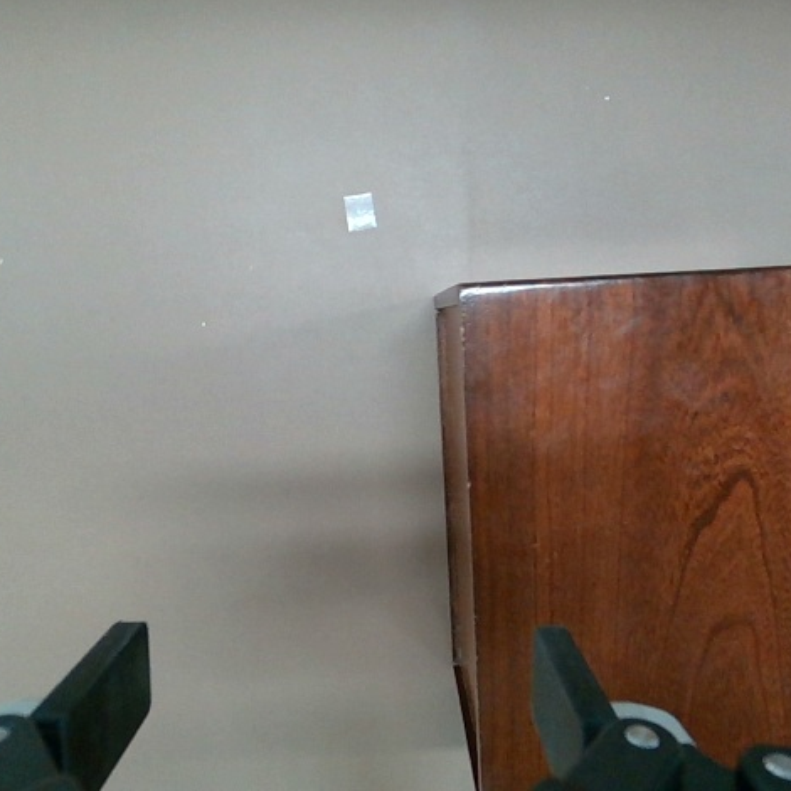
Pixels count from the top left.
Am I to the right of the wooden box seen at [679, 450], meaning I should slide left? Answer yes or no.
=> No.
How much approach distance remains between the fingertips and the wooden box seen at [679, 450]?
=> Approx. 20.4 cm.
